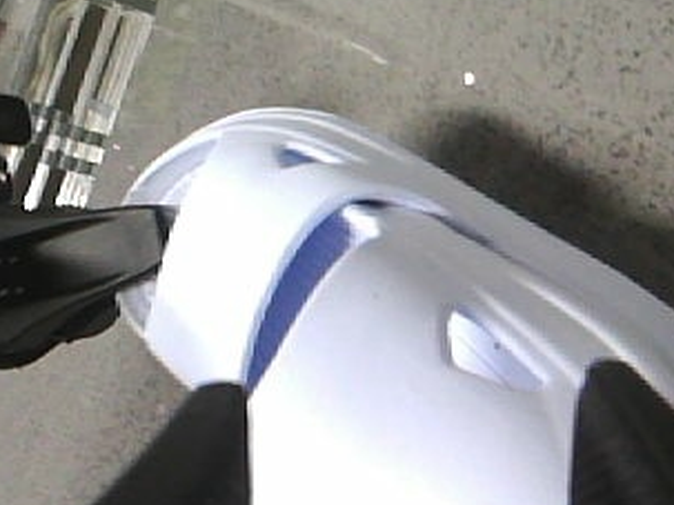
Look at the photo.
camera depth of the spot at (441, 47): 18 inches
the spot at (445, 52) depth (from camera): 17 inches
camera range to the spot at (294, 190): 12 inches
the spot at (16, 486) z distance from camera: 32 inches
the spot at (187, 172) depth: 15 inches
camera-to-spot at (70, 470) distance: 28 inches
